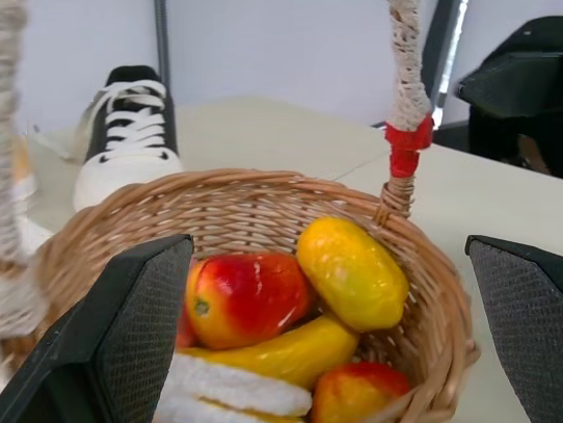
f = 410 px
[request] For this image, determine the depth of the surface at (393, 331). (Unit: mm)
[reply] 238 mm
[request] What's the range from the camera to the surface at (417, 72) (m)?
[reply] 0.191 m
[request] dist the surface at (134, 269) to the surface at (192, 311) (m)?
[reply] 0.153 m
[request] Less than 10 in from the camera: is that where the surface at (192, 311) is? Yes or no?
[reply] yes
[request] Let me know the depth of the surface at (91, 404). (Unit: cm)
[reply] 6.0 cm
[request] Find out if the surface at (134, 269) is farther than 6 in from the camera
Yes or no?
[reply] no
